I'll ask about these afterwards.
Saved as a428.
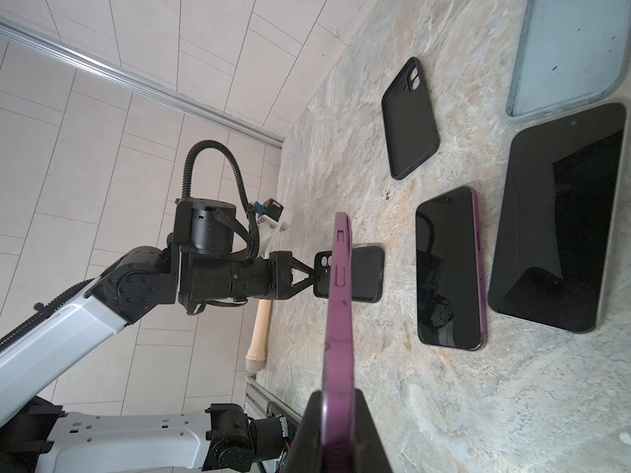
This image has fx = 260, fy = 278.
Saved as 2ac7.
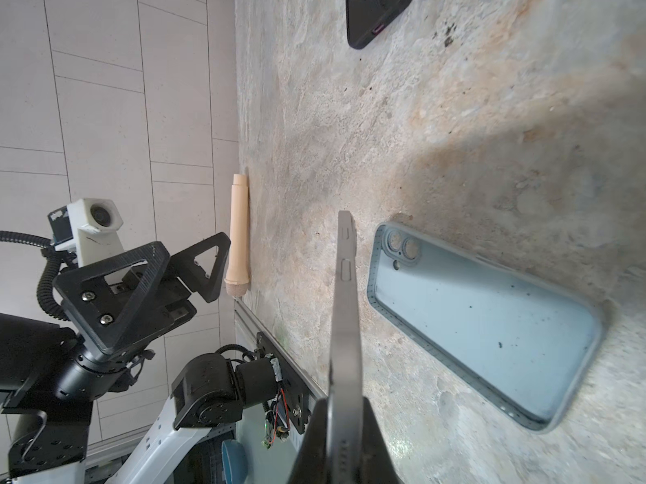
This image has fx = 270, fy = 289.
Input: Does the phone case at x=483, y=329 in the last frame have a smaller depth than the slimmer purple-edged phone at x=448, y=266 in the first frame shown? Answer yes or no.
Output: Yes.
